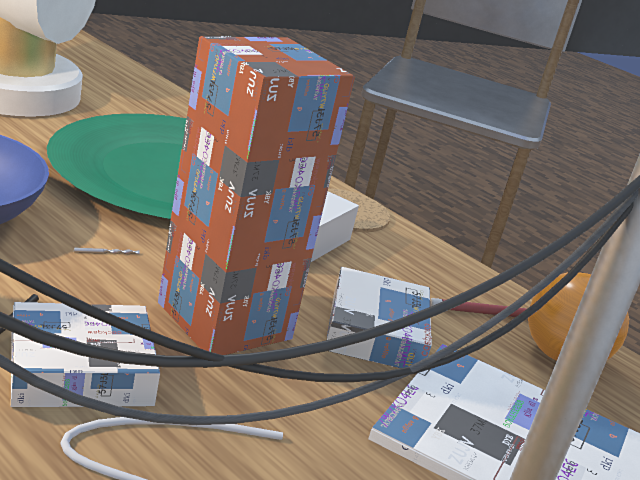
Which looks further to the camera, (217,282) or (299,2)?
(299,2)

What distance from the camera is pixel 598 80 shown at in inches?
189.17

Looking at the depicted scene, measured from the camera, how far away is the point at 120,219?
78.5 cm

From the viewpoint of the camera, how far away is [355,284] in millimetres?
716

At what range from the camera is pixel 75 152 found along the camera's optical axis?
2.821 ft

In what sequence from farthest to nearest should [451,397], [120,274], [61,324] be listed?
[120,274]
[451,397]
[61,324]

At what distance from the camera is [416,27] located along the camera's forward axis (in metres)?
2.449

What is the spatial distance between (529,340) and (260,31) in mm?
3650

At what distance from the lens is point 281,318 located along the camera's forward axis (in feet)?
2.153

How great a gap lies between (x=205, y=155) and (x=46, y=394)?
0.596 feet

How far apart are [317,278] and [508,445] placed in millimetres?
232

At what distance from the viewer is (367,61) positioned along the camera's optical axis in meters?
4.152

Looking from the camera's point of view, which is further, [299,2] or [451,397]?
[299,2]

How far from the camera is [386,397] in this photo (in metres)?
0.636

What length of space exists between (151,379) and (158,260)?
189 millimetres

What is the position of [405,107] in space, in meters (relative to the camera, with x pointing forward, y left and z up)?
(2.138, -0.201, 0.311)

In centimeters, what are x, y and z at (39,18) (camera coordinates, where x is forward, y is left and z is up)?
(88.4, 27.2, 21.5)
